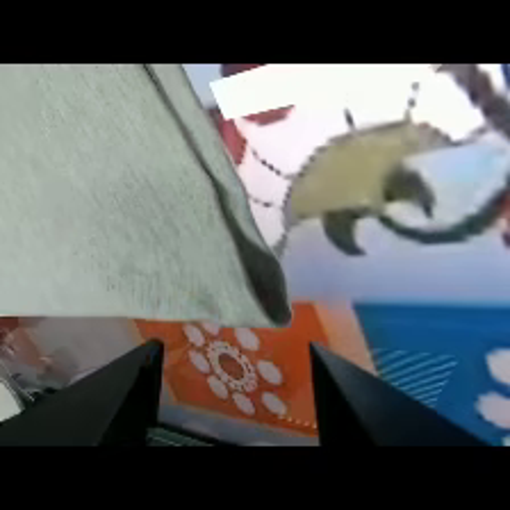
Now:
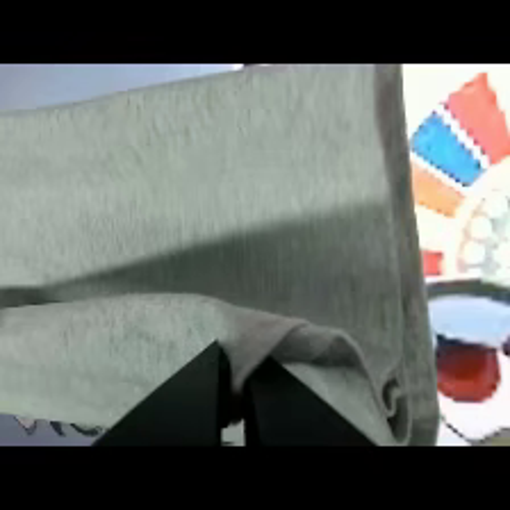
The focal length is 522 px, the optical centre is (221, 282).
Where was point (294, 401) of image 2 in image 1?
on the gripper
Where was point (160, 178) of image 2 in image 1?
out of view
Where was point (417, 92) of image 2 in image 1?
out of view
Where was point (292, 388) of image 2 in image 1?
on the gripper
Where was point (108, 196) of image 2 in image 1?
out of view
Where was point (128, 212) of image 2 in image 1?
out of view
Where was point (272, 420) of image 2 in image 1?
on the gripper
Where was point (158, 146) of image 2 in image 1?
out of view
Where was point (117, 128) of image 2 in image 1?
out of view
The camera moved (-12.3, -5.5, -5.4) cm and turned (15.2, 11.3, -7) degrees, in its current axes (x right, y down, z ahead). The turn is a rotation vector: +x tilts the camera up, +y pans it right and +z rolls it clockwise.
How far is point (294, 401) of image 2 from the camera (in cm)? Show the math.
In image 1: it moves with the camera, so can't triangulate
Depth by eye ~ 14.0 cm
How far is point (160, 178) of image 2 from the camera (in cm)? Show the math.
In image 1: out of view, so can't triangulate
Depth by eye ~ 22.9 cm
